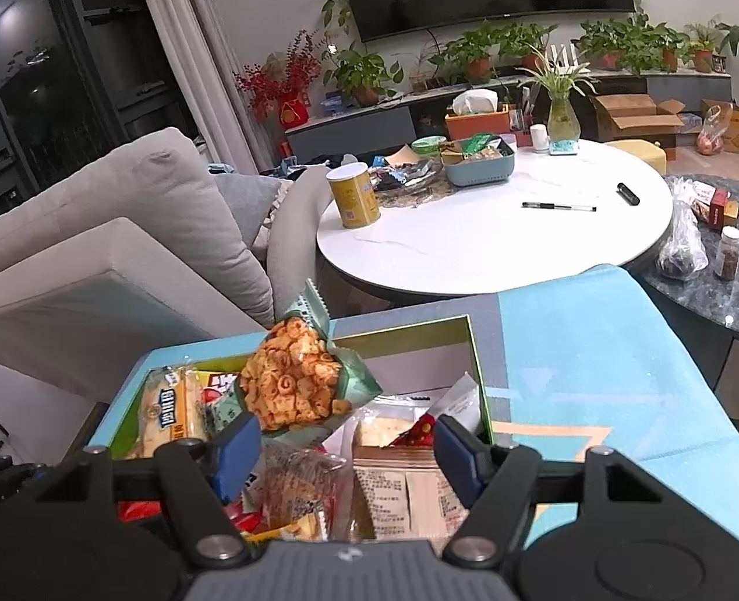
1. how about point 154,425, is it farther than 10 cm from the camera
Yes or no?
yes
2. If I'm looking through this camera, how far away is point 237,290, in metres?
0.636 m
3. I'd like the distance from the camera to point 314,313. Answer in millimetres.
264 mm
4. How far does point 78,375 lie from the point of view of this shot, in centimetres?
65.6 cm
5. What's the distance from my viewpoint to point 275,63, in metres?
2.091 m
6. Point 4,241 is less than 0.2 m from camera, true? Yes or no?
no
